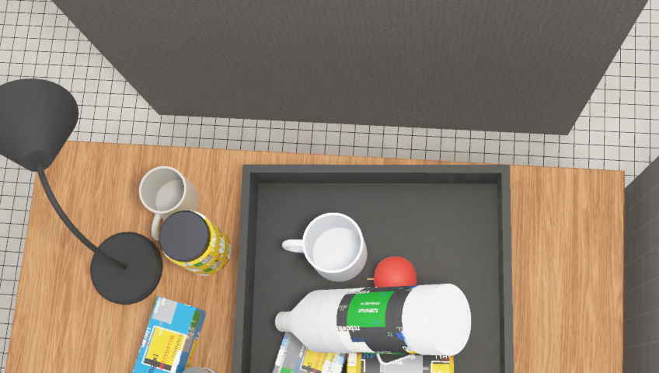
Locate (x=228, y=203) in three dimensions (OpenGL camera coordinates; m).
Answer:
(-0.161, -0.027, -1.414)

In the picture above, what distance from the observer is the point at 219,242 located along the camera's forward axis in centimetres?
130.8

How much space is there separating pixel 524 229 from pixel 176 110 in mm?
1008

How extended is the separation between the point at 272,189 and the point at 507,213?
37.1cm

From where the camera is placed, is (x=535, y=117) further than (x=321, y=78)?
Yes

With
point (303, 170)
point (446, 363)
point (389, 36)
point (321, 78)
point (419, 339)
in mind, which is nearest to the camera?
point (419, 339)

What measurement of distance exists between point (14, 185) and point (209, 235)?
104.9cm

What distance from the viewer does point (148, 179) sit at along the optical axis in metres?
1.363

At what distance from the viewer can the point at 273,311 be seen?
1.365 meters

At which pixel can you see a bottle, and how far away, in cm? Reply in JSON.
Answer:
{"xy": [381, 320], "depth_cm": 112.2}

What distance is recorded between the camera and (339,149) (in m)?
2.067

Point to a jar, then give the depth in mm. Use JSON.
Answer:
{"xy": [194, 242], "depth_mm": 1254}

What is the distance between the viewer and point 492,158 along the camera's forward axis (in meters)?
2.028

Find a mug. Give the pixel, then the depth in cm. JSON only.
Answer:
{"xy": [167, 194], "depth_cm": 142.2}

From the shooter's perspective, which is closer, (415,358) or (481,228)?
(415,358)

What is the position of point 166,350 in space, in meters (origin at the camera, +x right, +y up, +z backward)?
(-0.239, -0.241, -1.300)

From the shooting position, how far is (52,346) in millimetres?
1389

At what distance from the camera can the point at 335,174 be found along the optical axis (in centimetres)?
134.3

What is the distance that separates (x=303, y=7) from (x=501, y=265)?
524 mm

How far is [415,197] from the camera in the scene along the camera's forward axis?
138.4cm
